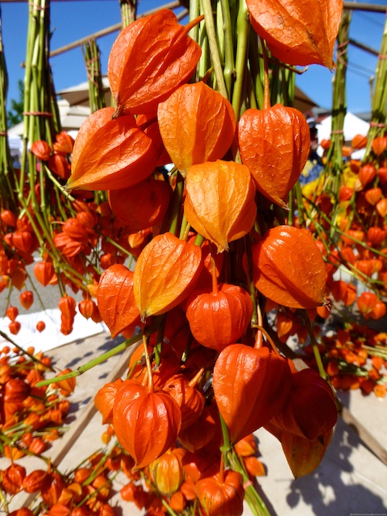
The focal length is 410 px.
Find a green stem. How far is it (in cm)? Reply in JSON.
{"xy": [94, 361], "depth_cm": 21.9}
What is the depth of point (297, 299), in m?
0.214
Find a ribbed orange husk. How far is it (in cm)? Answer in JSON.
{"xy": [150, 62], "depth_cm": 20.5}
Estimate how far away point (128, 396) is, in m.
0.206
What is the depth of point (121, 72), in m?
0.202
